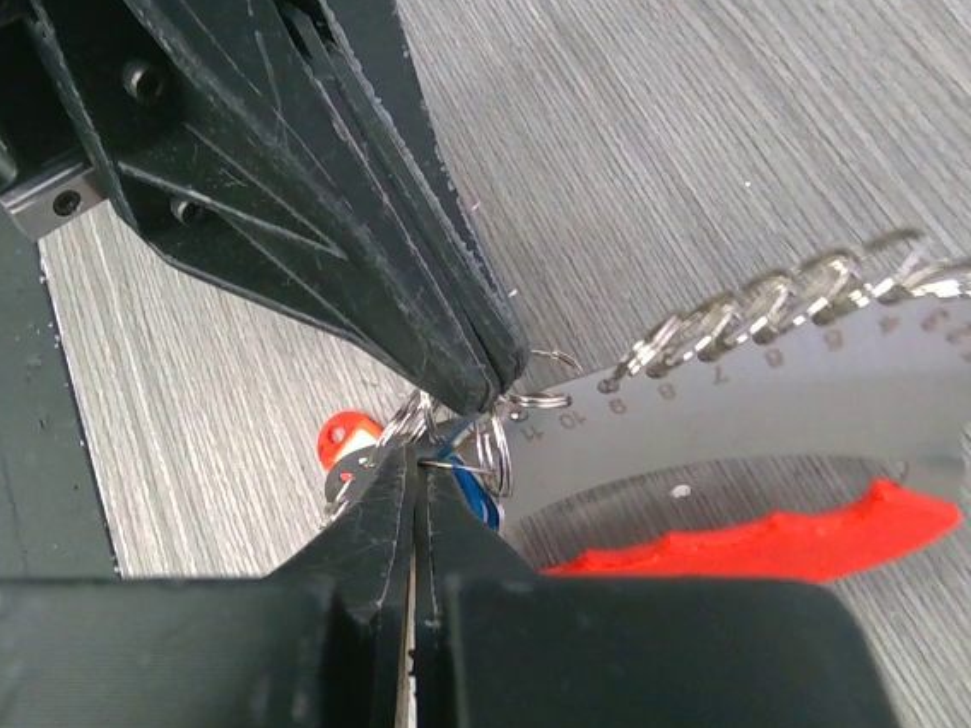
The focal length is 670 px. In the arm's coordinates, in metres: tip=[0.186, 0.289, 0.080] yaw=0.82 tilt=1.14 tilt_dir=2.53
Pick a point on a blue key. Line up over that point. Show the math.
Blue key: at (474, 482)
Where the gripper would land: (476, 498)
Offset right in the picture: about 0.014 m
Offset up in the picture: about -0.003 m
Picture right, in the arm's axes = (cos(yaw), sin(yaw)) = (cos(0.82), sin(0.82)) = (0.682, 0.731)
Picture up, in the arm's axes = (-sin(yaw), cos(yaw)) = (-0.731, 0.682)
Move = offset right * picture right + offset up * picture up = 0.014 * (0.682, 0.731) + (-0.003) * (-0.731, 0.682) = (0.012, 0.008) m
New position = tip + move = (0.186, 0.289) + (0.012, 0.008) = (0.198, 0.297) m
Distance to move = sqrt(0.012^2 + 0.008^2) = 0.014 m
Lined up before moving (within 0.02 m)? 0.014 < 0.02, so yes
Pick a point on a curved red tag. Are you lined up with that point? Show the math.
Curved red tag: at (766, 539)
Where the gripper would land: (476, 498)
Offset right in the picture: about 0.079 m
Offset up in the picture: about -0.013 m
Picture right, in the arm's axes = (cos(yaw), sin(yaw)) = (cos(0.82), sin(0.82)) = (0.682, 0.731)
Picture up, in the arm's axes = (-sin(yaw), cos(yaw)) = (-0.731, 0.682)
Move = offset right * picture right + offset up * picture up = 0.079 * (0.682, 0.731) + (-0.013) * (-0.731, 0.682) = (0.063, 0.049) m
New position = tip + move = (0.186, 0.289) + (0.063, 0.049) = (0.249, 0.338) m
Distance to move = sqrt(0.063^2 + 0.049^2) = 0.080 m
Lined up (within 0.02 m)? 0.080 >= 0.02, so no
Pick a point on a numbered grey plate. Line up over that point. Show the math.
Numbered grey plate: at (766, 429)
Where the gripper would land: (476, 498)
Offset right in the picture: about 0.080 m
Offset up in the picture: about 0.014 m
Picture right, in the arm's axes = (cos(yaw), sin(yaw)) = (cos(0.82), sin(0.82)) = (0.682, 0.731)
Picture up, in the arm's axes = (-sin(yaw), cos(yaw)) = (-0.731, 0.682)
Move = offset right * picture right + offset up * picture up = 0.080 * (0.682, 0.731) + 0.014 * (-0.731, 0.682) = (0.044, 0.068) m
New position = tip + move = (0.186, 0.289) + (0.044, 0.068) = (0.230, 0.357) m
Distance to move = sqrt(0.044^2 + 0.068^2) = 0.081 m
Lined up before moving (within 0.02 m)? 0.081 >= 0.02, so no
